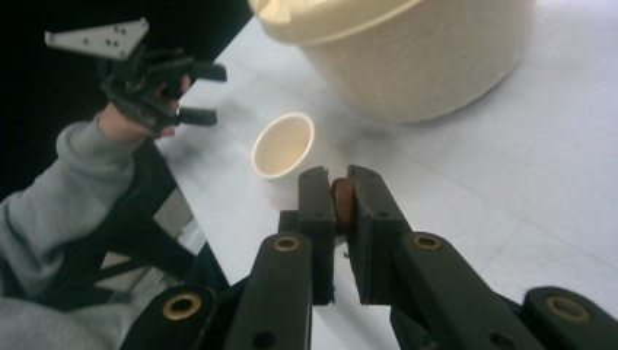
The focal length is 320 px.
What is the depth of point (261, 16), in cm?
21.3
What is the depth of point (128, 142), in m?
0.439
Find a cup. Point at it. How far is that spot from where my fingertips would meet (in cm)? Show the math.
Where the fingertips would meet: pixel (333, 193), depth: about 11.2 cm
Cup: pixel (280, 162), depth: about 29.7 cm
Forward = object depth - fingertip depth = 29.7 - 11.2 = 18.5 cm
Right of the fingertips: about -3.5 cm
Down from the fingertips: about -1.8 cm
Distance = sqrt(forward^2 + right^2 + down^2) = sqrt(18.5^2 + (-3.5)^2 + (-1.8)^2) = 18.9 cm
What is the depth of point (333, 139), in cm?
33.0
